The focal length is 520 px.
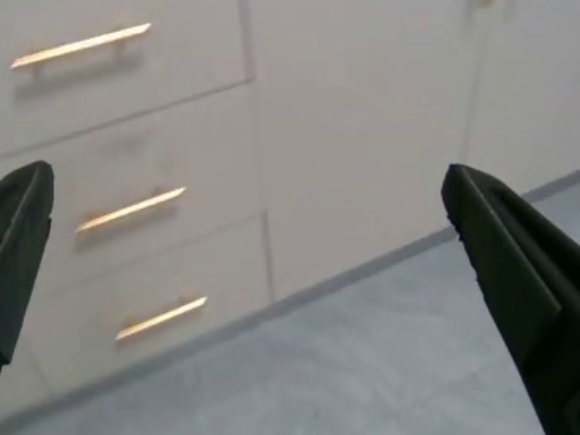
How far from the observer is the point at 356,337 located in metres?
0.923

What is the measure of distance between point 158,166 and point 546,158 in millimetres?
796

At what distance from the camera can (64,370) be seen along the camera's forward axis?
718mm

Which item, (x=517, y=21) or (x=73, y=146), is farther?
(x=517, y=21)

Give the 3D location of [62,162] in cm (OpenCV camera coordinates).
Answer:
(-24.9, -6.0, 53.3)

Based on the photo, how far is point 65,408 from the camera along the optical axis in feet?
2.697

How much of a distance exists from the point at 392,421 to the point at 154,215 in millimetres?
489

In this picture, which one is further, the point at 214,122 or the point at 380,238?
the point at 380,238

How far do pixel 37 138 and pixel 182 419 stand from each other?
517mm

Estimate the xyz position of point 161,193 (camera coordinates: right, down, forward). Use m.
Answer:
(-0.160, -0.029, 0.626)

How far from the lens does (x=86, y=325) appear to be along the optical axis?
0.690 meters

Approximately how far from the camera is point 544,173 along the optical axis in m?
1.095

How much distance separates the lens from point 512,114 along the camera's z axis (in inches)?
36.30

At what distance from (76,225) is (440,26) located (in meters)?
0.537

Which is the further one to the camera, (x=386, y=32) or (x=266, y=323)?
(x=266, y=323)

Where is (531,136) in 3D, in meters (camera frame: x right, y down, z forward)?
(0.429, -0.147, 0.993)

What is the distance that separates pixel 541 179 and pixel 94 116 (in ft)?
3.007

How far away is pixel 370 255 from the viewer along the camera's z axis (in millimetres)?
945

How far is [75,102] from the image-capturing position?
1.646 feet

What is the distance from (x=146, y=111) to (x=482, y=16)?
489mm

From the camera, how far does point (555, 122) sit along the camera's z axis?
100.7cm
